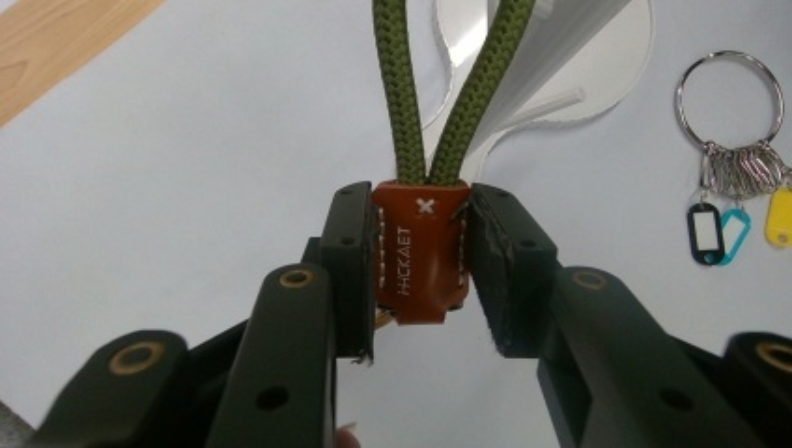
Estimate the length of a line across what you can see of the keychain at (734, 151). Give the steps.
True size: about 15.2 cm
Edges: (725, 51), (743, 240)
Size in pixels = sqrt((743 - 725)^2 + (240 - 51)^2) = 190 px
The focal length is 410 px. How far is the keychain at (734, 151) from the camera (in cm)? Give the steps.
Distance = focal length * true size / size in pixels = 410 * 15.2 / 190 = 32.8 cm
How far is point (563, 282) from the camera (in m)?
0.074
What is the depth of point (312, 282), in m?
0.072
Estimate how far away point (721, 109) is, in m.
0.318
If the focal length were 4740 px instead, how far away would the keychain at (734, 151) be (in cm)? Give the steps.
Distance = focal length * true size / size in pixels = 4740 * 15.2 / 190 = 379.2 cm
